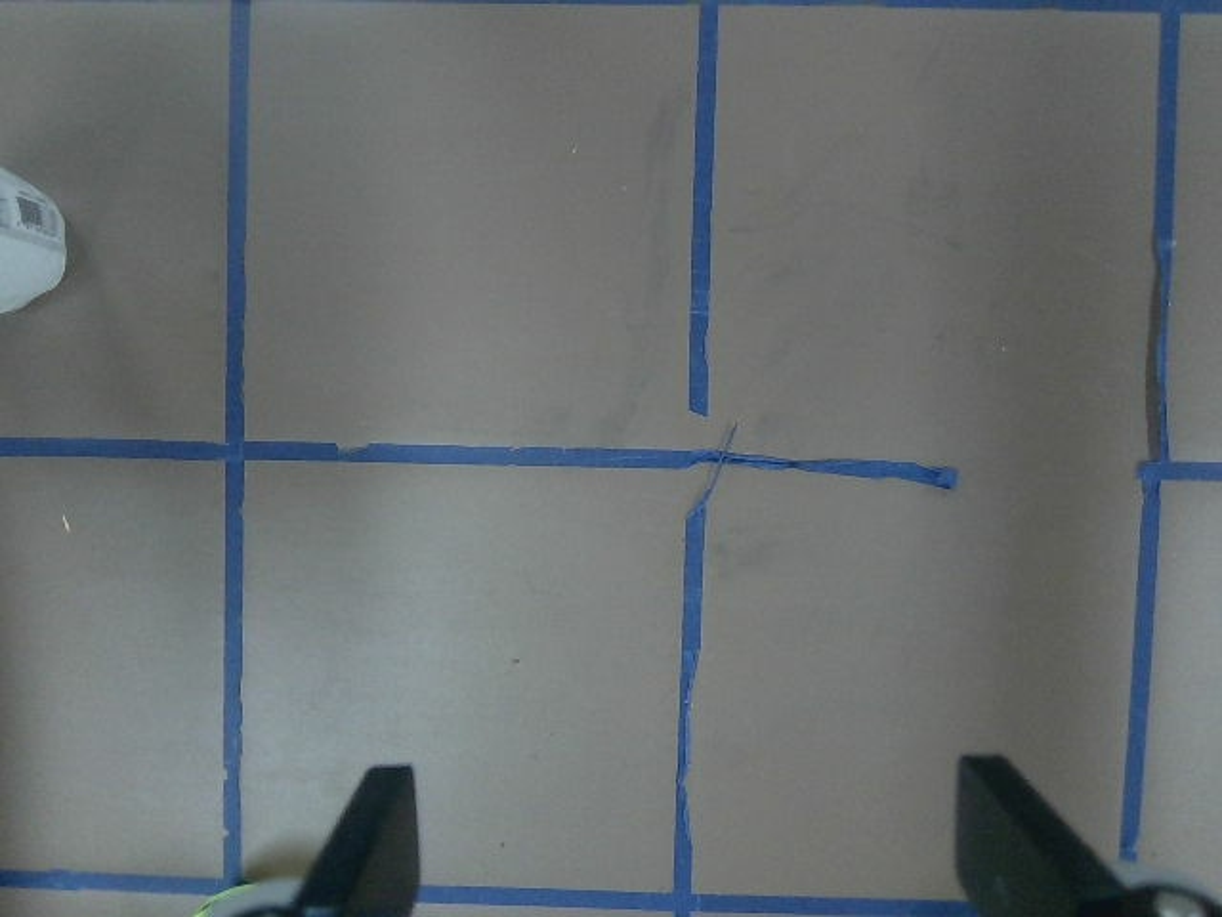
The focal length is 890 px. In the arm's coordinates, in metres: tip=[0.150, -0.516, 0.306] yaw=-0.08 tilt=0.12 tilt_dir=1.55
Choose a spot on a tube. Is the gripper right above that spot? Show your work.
Tube: pixel (21, 239)
Spot straight below the gripper: (649, 581)
Offset right in the picture ≈ -0.290 m
Offset up in the picture ≈ 0.173 m
Picture right, in the arm's axes = (cos(yaw), sin(yaw)) = (cos(-0.08), sin(-0.08)) = (0.997, -0.080)
Picture up, in the arm's axes = (-sin(yaw), cos(yaw)) = (0.080, 0.997)
Move = offset right · picture right + offset up · picture up = -0.290 · (0.997, -0.080) + 0.173 · (0.080, 0.997) = (-0.275, 0.196) m
New position = tip + move = (0.150, -0.516) + (-0.275, 0.196) = (-0.125, -0.320) m
Length of the move = √((-0.275)² + 0.196²) = 0.338 m
Lined up (within 0.02 m)? 0.338 ≥ 0.02, so no
